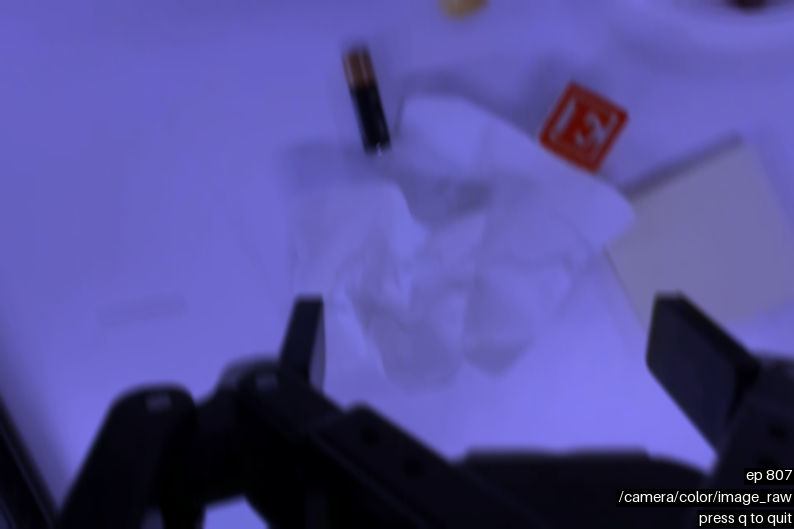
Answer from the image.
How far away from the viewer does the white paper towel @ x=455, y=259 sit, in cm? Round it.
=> 31
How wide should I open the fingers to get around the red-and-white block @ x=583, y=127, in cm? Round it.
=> 3
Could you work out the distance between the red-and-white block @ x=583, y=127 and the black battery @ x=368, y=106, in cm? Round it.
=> 10
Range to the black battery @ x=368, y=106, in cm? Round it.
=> 30
